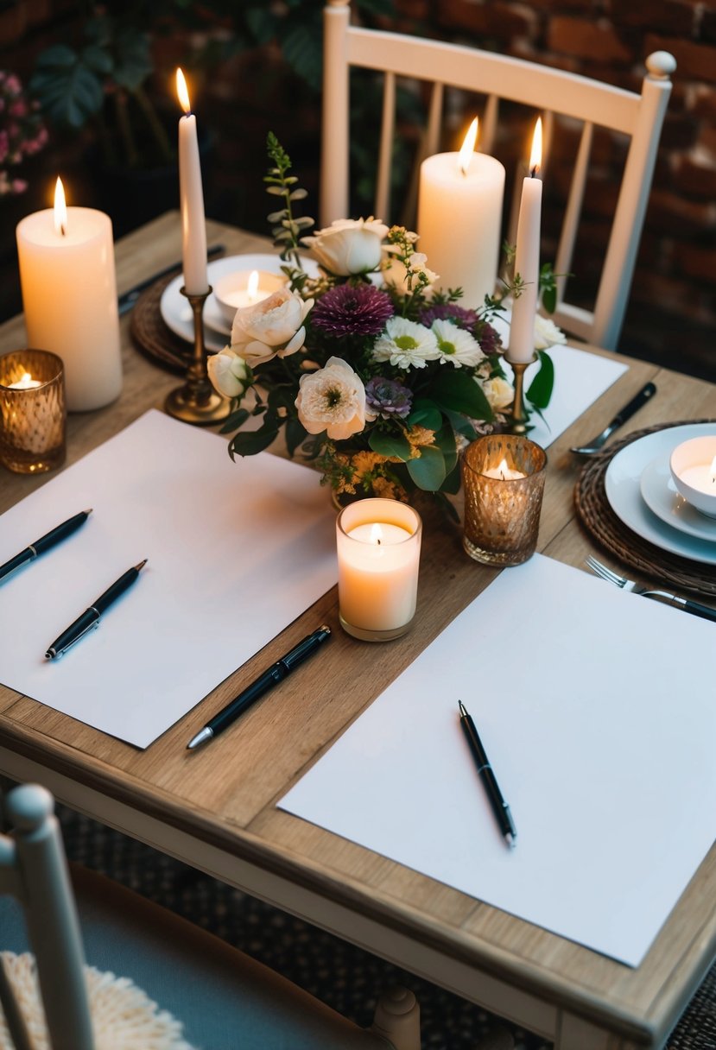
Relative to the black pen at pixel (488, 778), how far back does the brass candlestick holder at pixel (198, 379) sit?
1.1 feet
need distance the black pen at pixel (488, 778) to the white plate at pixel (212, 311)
1.9 feet
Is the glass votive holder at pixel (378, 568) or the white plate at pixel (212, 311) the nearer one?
the glass votive holder
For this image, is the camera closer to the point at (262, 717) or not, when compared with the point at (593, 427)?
yes
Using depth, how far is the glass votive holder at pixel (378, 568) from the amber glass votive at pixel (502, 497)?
0.4 feet
